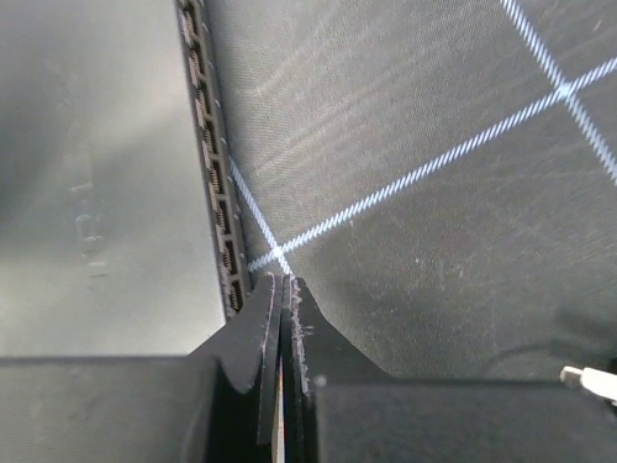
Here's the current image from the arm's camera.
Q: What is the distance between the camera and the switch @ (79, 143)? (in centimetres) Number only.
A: 17.3
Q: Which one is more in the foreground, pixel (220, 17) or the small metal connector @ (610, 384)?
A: small metal connector @ (610, 384)
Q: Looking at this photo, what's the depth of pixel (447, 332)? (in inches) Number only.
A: 6.5
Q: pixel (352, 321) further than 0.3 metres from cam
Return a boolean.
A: false
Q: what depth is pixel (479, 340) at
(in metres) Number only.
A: 0.163
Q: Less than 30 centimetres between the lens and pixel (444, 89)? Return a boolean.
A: true
